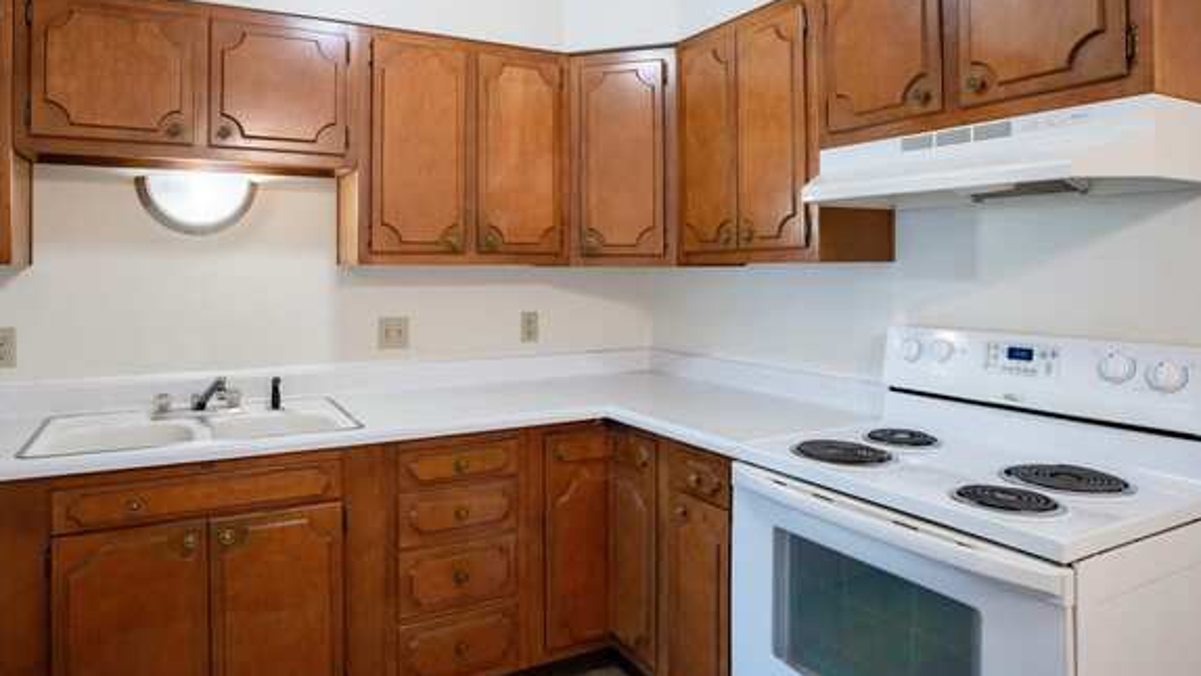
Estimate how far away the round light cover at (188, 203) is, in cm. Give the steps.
Endpoints: (134, 189), (257, 189)
Real size: about 40.2 cm
Size in pixels = 257 - 134 = 123 px
Focal length: about 720 px
Depth = focal length * real size / size in pixels = 720 * 40.2 / 123 = 235.3 cm
